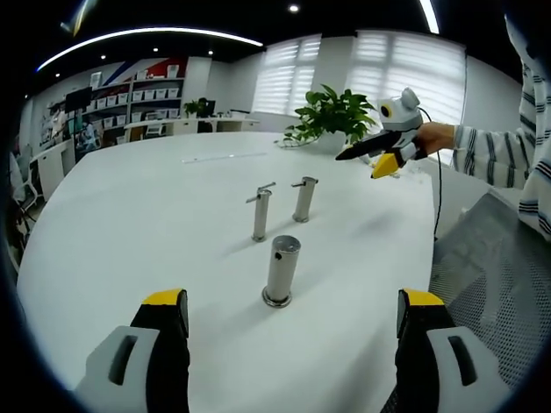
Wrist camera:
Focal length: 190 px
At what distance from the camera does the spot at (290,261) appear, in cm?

~12 centimeters

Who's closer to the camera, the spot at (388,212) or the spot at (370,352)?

the spot at (370,352)

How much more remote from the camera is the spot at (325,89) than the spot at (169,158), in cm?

~29 centimeters

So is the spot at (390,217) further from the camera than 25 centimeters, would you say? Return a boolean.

true

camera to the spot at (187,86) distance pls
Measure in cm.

~380 centimeters

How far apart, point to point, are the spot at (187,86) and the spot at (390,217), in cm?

~542 centimeters

